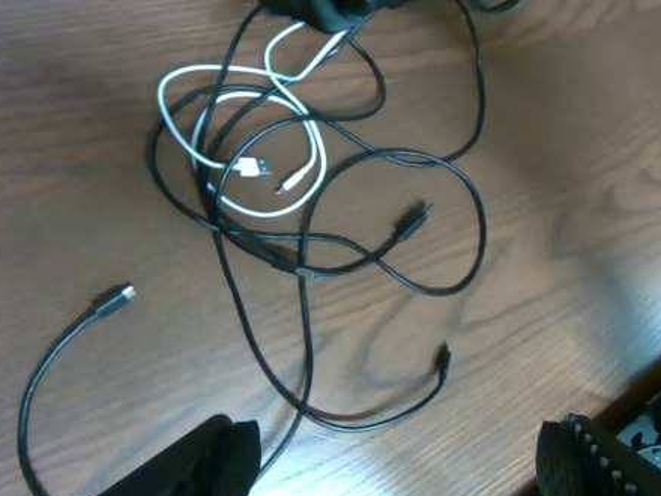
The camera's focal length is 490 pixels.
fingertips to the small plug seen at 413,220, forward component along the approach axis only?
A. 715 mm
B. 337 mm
B
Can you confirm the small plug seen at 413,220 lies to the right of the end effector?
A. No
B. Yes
B
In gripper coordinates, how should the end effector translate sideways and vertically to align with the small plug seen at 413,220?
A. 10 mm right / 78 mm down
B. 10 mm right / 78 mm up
A
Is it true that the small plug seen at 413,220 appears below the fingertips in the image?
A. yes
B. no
B
